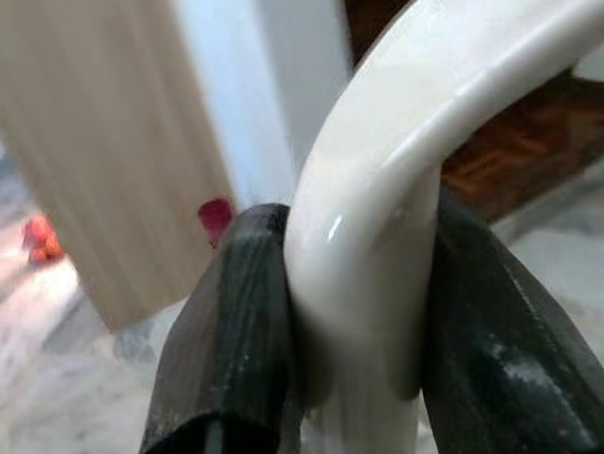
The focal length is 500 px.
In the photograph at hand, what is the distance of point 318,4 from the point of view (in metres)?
0.82

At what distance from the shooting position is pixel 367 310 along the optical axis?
0.07m

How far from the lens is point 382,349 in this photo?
0.225 feet

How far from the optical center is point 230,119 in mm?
1031

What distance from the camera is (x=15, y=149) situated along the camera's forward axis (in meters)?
1.03

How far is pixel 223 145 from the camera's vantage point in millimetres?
1176

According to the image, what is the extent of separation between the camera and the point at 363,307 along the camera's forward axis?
6.4 centimetres

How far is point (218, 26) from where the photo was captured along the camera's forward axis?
0.89m

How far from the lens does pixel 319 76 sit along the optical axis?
2.818ft

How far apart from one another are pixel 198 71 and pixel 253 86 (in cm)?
27.2

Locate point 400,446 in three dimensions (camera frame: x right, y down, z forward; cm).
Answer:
(1.7, 3.8, 8.7)

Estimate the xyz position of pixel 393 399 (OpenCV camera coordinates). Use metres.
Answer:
(0.014, 0.026, 0.076)

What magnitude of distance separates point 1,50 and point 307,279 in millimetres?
1107

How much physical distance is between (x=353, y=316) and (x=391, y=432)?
1.12 inches

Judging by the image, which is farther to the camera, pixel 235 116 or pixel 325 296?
pixel 235 116

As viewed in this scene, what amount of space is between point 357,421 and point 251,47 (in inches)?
32.83

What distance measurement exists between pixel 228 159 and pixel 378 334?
1.17 metres

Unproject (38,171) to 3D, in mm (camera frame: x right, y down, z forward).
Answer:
(-574, -121, 1066)

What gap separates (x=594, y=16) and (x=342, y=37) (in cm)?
82.9
